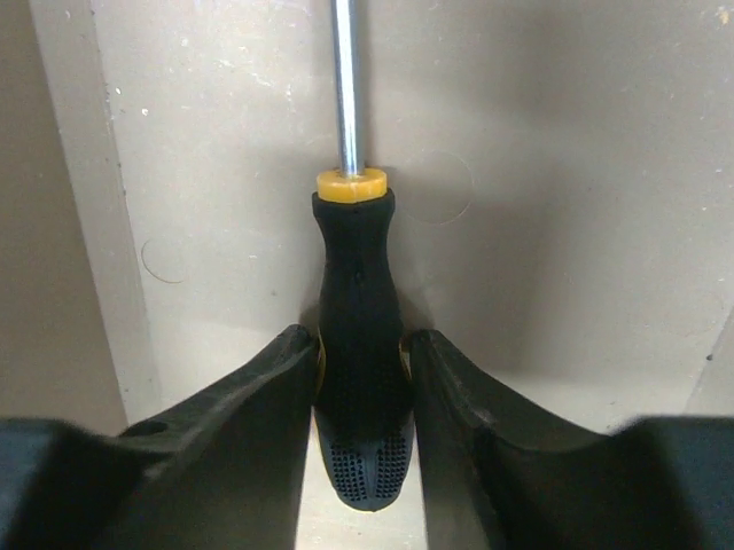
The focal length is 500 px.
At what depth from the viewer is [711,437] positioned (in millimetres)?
33

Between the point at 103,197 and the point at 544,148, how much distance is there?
11.2 centimetres

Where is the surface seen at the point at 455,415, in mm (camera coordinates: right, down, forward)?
(15, 23, 83)

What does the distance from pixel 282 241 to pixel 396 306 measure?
35 mm

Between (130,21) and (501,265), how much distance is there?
0.106 metres

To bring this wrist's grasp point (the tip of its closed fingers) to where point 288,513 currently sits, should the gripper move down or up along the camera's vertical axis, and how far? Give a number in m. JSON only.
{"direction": "down", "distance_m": 0.034}

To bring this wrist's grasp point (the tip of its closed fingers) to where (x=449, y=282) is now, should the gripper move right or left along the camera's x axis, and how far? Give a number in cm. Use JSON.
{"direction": "right", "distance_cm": 2.4}

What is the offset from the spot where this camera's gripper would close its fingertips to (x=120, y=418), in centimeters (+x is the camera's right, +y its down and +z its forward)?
(-7.6, 2.7, 0.7)

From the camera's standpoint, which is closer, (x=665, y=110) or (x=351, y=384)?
(x=665, y=110)

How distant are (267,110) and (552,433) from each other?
93 mm

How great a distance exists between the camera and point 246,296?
14.4 centimetres

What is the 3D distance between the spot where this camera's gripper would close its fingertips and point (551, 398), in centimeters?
6.0

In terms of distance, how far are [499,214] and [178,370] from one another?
0.360 ft

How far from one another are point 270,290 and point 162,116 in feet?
0.173

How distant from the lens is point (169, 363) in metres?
0.158

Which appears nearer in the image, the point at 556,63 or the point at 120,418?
the point at 556,63

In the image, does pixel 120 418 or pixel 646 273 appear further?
pixel 120 418

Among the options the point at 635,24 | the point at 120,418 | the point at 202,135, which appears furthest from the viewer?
the point at 120,418

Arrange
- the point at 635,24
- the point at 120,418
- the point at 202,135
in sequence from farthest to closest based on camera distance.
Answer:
the point at 120,418 → the point at 202,135 → the point at 635,24

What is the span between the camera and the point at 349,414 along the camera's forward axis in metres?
0.134

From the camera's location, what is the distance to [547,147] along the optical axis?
0.114 metres

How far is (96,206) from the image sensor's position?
5.18 inches

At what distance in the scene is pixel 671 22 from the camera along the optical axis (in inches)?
3.92

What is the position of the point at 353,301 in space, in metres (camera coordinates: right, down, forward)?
(-0.003, 0.007, 0.124)

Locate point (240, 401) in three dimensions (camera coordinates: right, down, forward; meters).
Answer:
(-0.022, 0.022, 0.086)

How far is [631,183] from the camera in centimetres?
11.7

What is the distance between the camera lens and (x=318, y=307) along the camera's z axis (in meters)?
0.142
